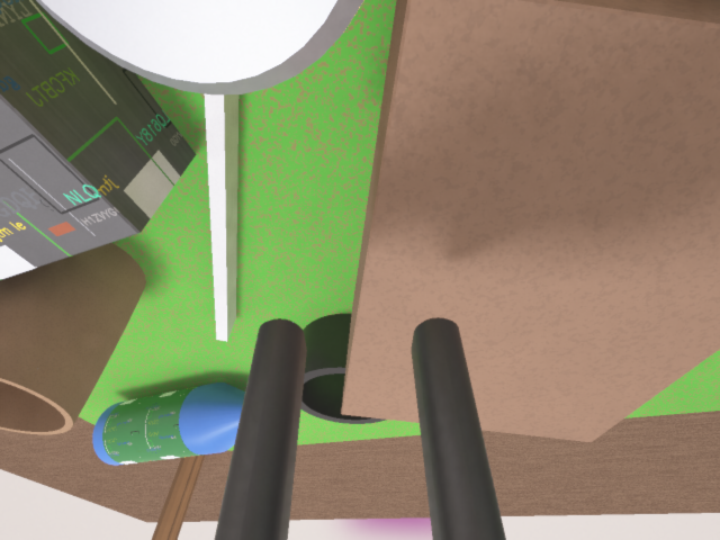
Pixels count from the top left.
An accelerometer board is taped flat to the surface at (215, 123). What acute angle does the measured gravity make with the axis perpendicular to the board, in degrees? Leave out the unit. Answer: 0
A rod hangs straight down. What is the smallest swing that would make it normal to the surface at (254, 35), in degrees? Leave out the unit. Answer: 0
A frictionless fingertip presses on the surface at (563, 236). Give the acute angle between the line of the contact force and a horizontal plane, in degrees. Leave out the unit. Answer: 90
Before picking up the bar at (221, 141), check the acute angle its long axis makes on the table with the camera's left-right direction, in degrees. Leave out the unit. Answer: 77
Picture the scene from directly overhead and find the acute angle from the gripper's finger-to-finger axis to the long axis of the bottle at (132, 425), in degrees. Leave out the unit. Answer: 25
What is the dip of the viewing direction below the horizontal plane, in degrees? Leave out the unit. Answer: 44
